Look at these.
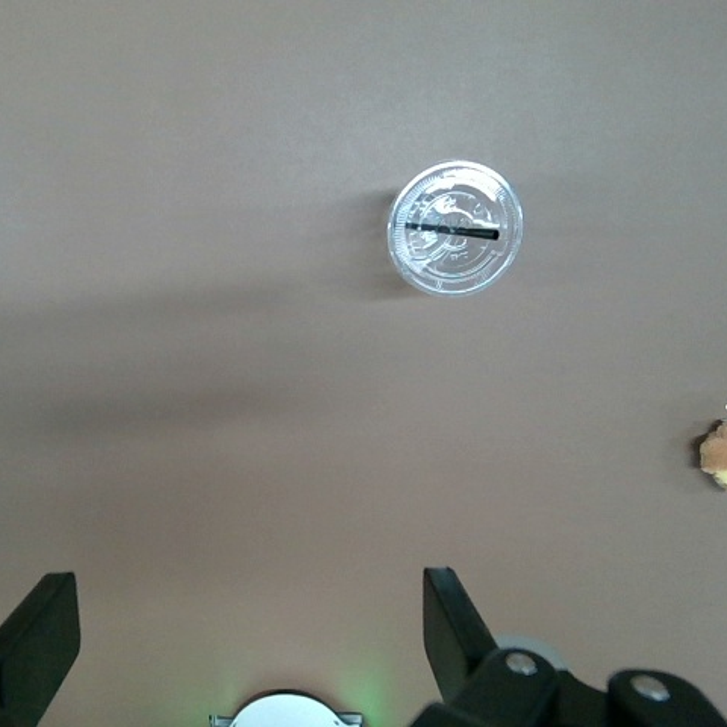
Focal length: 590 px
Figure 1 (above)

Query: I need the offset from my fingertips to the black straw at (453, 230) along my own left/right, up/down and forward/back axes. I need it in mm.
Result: right by 136 / up by 128 / forward by 290
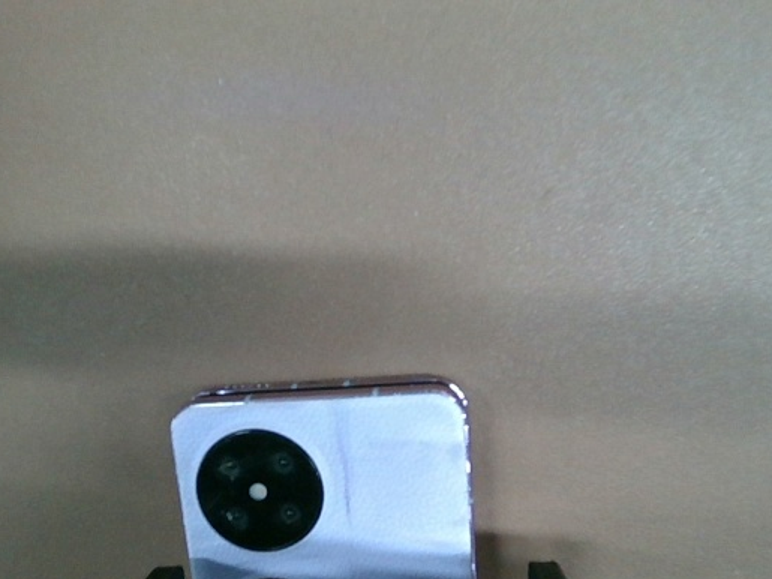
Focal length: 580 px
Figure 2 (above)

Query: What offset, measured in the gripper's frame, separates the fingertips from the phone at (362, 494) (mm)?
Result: right by 2 / up by 31 / back by 23
